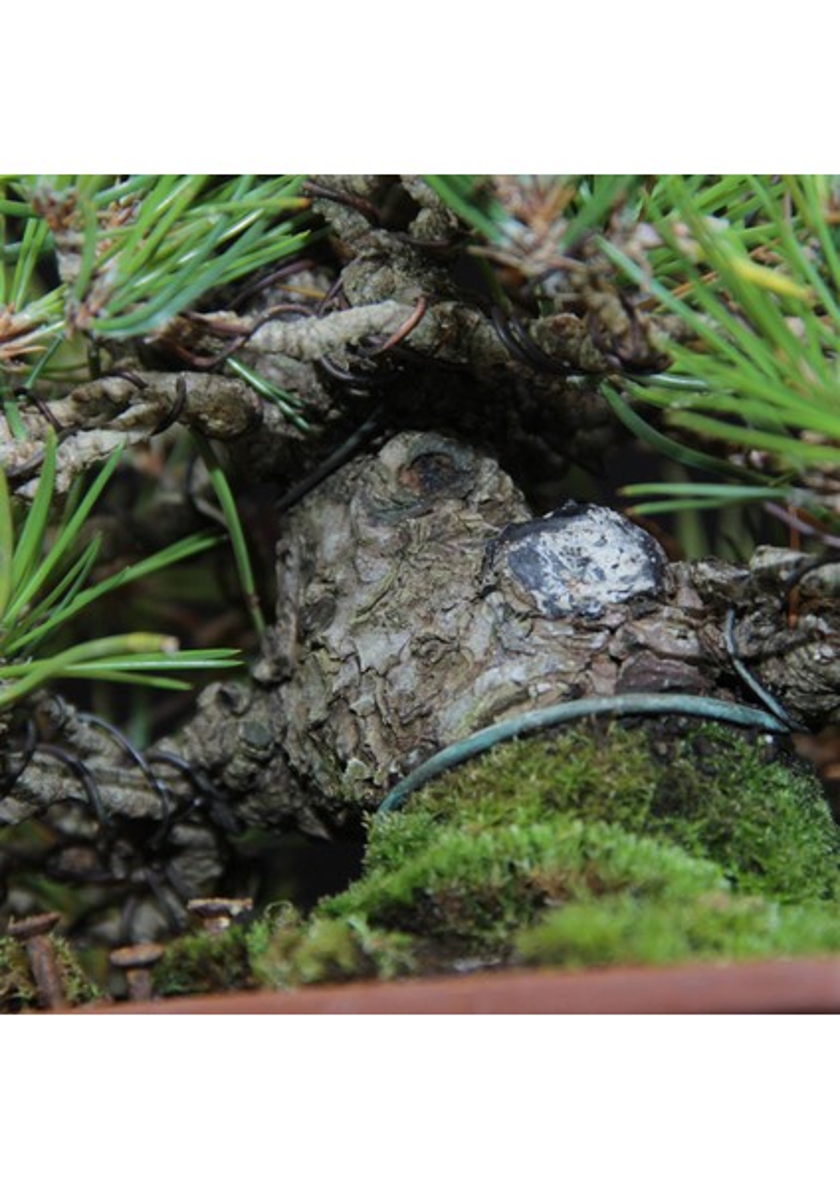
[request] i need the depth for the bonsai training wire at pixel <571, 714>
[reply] around 16.3 in
